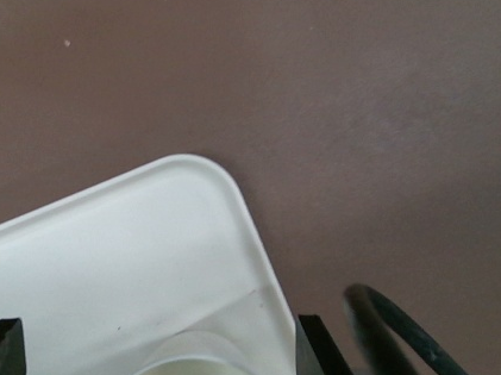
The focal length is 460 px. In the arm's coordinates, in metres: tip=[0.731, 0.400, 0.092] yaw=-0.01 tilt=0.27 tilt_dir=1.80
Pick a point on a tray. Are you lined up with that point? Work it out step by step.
Tray: pixel (151, 255)
Going straight down, the gripper lands at: (179, 289)
Error right in the picture ≈ -0.015 m
Error up in the picture ≈ 0.019 m
Picture right, in the arm's axes = (cos(yaw), sin(yaw)) = (cos(-0.01), sin(-0.01)) = (1.000, -0.010)
Picture up, in the arm's axes = (-sin(yaw), cos(yaw)) = (0.010, 1.000)
Move = error right * picture right + error up * picture up = -0.015 * (1.000, -0.010) + 0.019 * (0.010, 1.000) = (-0.015, 0.019) m
Target = tip + move = (0.731, 0.400) + (-0.015, 0.019) = (0.716, 0.419) m
Length of the move = sqrt((-0.015)^2 + 0.019^2) = 0.024 m
Lined up (within 0.02 m)? 0.024 >= 0.02, so no
